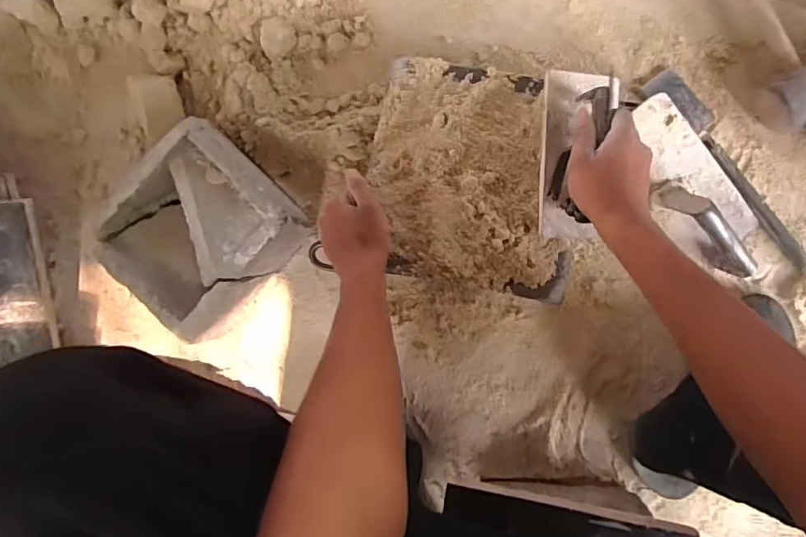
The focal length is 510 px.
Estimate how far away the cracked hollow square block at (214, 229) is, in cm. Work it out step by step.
Endpoints: (132, 295), (260, 168)
Physical size ≈ 23.6 cm
Size in pixels = √((260 − 132)² + (295 − 168)²) = 180 px
Depth = focal length × physical size ÷ size in pixels = 510 × 23.6 ÷ 180 = 66.9 cm
